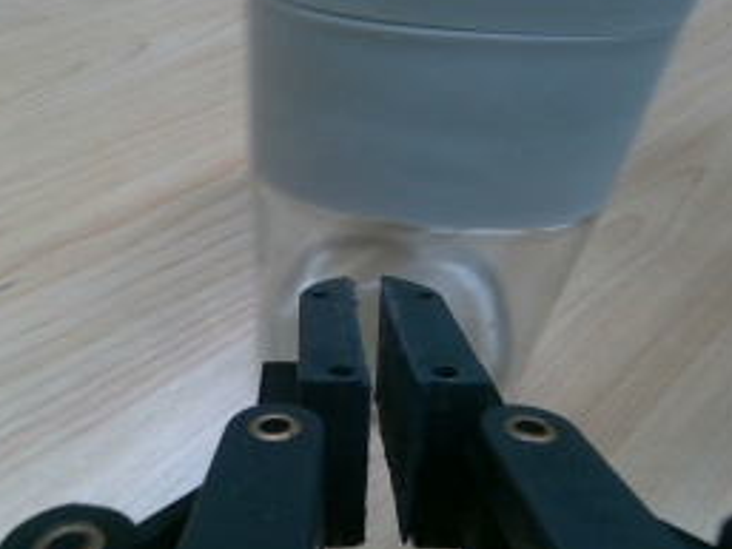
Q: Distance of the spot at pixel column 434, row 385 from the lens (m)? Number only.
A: 0.081
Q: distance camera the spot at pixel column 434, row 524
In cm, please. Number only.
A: 8.6
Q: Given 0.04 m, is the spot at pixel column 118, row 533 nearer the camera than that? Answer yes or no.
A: No.
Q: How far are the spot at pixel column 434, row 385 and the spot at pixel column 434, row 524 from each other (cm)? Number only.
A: 2.1
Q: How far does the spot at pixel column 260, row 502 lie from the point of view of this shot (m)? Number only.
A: 0.061
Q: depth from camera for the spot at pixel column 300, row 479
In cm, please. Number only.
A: 6.5
